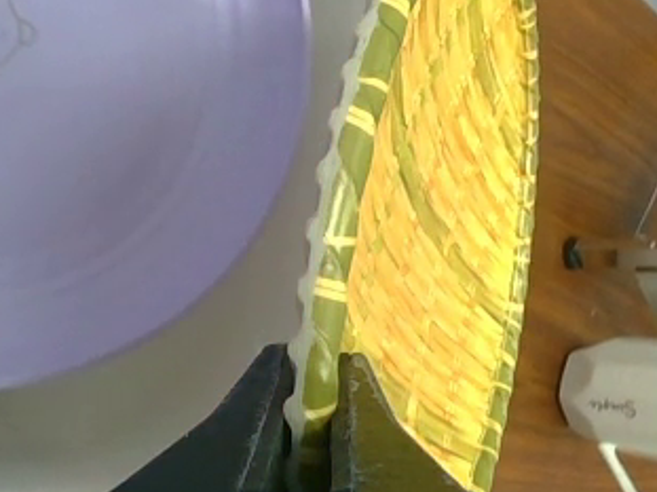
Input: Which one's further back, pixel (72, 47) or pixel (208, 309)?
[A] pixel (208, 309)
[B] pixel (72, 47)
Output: [A] pixel (208, 309)
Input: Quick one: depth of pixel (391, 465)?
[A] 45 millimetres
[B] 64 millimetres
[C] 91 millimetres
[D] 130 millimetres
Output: [C] 91 millimetres
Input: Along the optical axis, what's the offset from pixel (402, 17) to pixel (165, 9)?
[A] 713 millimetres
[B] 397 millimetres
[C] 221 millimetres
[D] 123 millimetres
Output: [D] 123 millimetres
